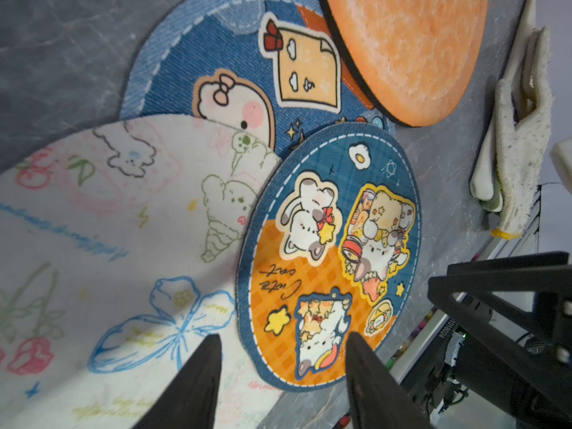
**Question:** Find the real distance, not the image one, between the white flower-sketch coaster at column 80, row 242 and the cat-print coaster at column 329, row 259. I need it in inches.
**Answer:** 5.1

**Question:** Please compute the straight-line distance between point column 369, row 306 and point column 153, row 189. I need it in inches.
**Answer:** 6.8

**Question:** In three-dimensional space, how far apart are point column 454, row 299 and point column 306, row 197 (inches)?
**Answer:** 3.9

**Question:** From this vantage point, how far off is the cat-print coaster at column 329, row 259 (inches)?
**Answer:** 6.3

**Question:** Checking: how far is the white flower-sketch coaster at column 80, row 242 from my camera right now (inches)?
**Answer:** 3.5

